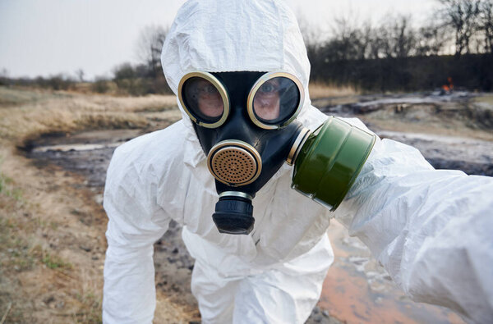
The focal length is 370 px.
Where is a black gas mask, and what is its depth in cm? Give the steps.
Pixel: (242, 134)
Opposite edges: (239, 232), (246, 71)
Size in pixels = sqrt((246 - 239)**2 + (232 - 71)**2) = 161 px
True size ~ 19.6 cm
Depth = focal length * true size / size in pixels = 370 * 19.6 / 161 = 45.0 cm
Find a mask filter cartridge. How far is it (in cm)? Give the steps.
Pixel: (330, 161)
Opposite edges: (307, 196), (354, 126)
Size in pixels = sqrt((354 - 307)**2 + (196 - 126)**2) = 84 px
True size ~ 9.6 cm
Depth = focal length * true size / size in pixels = 370 * 9.6 / 84 = 42.3 cm
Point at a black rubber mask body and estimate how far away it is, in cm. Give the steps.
Pixel: (251, 136)
Opposite edges: (238, 233), (248, 72)
Size in pixels = sqrt((248 - 238)**2 + (233 - 72)**2) = 161 px
True size ~ 19.7 cm
Depth = focal length * true size / size in pixels = 370 * 19.7 / 161 = 45.3 cm
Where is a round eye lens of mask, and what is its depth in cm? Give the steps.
Pixel: (274, 100)
Opposite edges: (256, 124), (293, 76)
Size in pixels = sqrt((293 - 256)**2 + (124 - 76)**2) = 61 px
True size ~ 7.4 cm
Depth = focal length * true size / size in pixels = 370 * 7.4 / 61 = 44.9 cm
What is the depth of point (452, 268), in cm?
29.3
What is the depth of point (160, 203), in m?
0.562
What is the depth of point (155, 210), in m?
0.572
